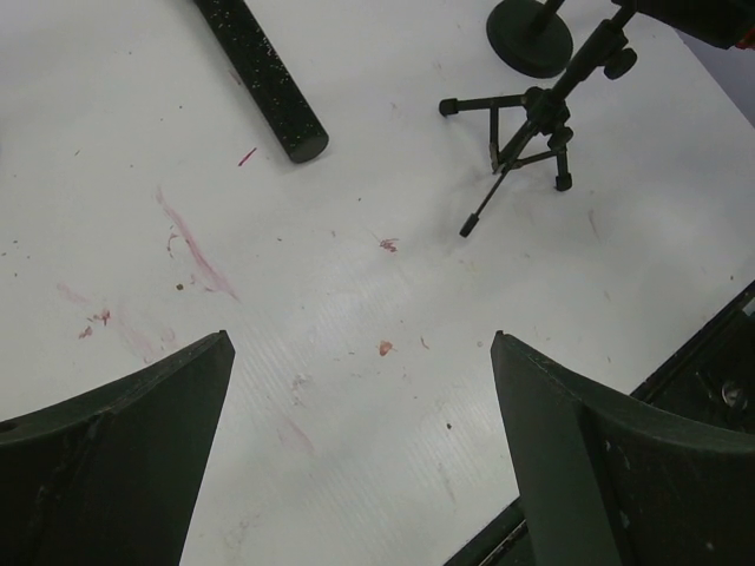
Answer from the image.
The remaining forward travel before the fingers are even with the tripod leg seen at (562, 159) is 315 millimeters.
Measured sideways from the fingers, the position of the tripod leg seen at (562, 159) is 189 millimeters to the right.
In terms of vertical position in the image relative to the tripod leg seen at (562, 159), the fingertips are further down.
